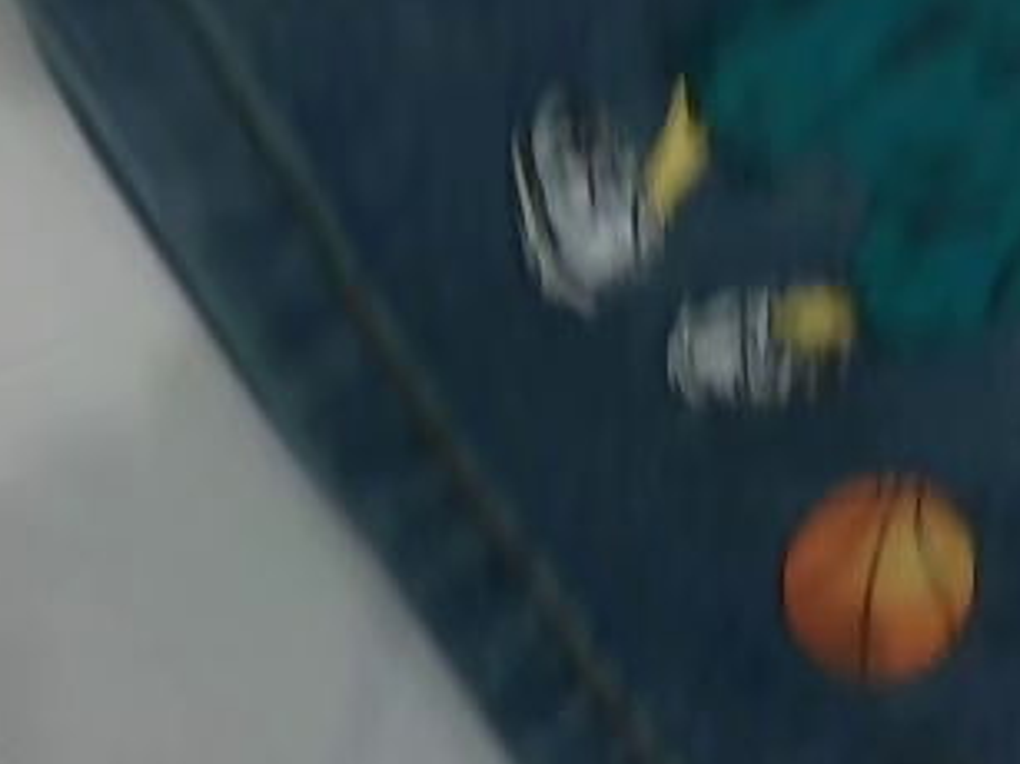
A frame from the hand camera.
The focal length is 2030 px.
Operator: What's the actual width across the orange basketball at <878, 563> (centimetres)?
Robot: About 2.7 cm.
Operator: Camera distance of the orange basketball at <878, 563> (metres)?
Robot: It's about 0.285 m away.
